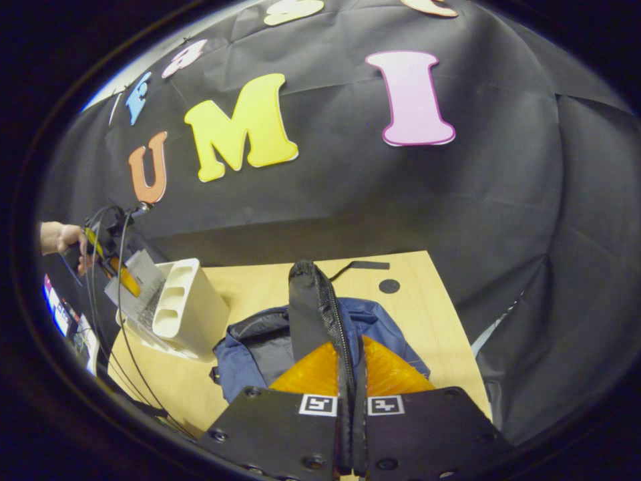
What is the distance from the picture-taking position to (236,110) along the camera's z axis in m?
0.478

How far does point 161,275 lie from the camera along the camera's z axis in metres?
0.524

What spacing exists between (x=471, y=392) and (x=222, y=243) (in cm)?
83.9

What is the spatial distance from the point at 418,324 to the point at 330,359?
387 mm

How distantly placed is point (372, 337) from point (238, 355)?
28.2 centimetres

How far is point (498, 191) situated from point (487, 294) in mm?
417

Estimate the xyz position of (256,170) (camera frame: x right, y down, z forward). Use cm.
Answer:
(-18.3, -22.3, 57.2)

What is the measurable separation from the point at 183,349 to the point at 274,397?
1.508 ft

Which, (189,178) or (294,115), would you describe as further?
(189,178)

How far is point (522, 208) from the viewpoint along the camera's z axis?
0.405 m

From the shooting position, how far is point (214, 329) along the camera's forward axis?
1.557ft

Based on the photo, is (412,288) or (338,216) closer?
(412,288)

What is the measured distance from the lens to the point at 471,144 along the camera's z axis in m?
0.383

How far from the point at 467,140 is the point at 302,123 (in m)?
0.390

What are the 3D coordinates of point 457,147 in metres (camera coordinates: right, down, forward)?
(0.303, -0.256, 0.399)

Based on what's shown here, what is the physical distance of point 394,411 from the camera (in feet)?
0.166

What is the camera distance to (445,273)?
1.989 ft

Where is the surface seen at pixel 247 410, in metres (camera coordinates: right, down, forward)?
(-0.030, 0.067, 0.052)

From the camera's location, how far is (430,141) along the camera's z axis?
402 mm

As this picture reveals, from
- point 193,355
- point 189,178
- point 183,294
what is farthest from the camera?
point 189,178

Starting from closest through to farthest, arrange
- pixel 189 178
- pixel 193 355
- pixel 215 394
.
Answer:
1. pixel 215 394
2. pixel 193 355
3. pixel 189 178

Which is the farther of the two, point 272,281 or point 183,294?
point 272,281

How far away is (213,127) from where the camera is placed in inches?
20.34
